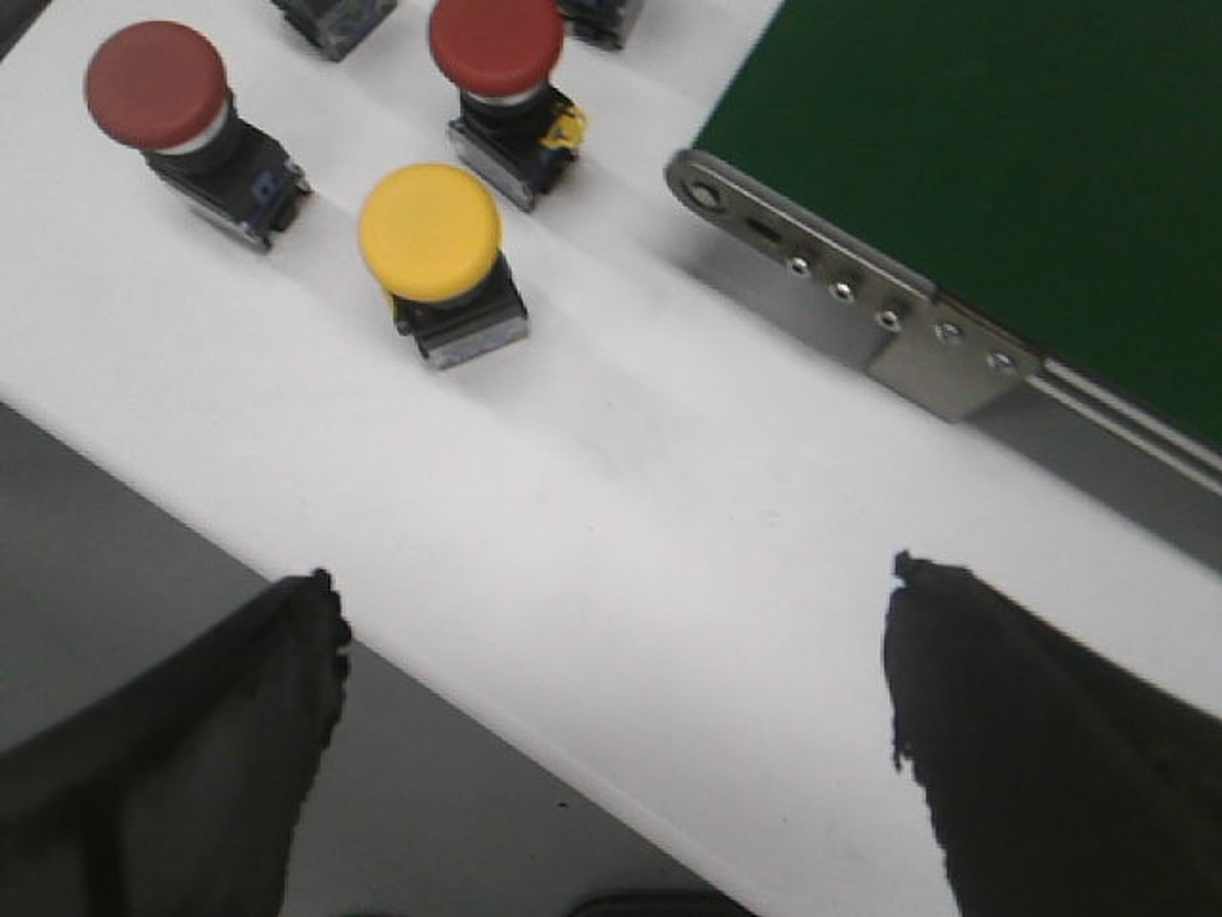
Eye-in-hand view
Query: Suppose the frame gets spun around a half turn. Would the red button at pixel x=155, y=81 then be to the right or left of the yellow button at pixel x=430, y=218?
[a] left [b] right
Result: [b] right
Query: Which side of the image is free of the red button at pixel x=155, y=81, left or right?
[a] right [b] left
Result: [a] right
